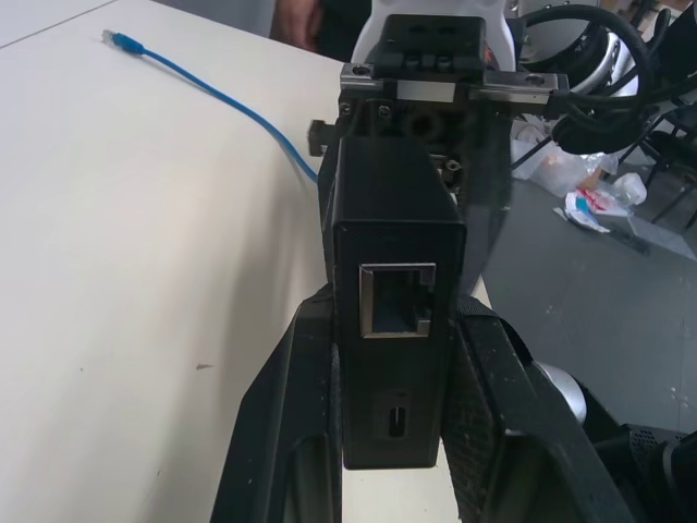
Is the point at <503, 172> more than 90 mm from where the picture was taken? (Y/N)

Y

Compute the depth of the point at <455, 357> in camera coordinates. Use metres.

Around 0.074 m.

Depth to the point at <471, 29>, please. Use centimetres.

That's 14.0 cm.

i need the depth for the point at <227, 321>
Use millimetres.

232 mm from the camera.

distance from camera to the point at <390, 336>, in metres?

0.072 m.

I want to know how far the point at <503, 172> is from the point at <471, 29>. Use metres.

It's about 0.051 m.

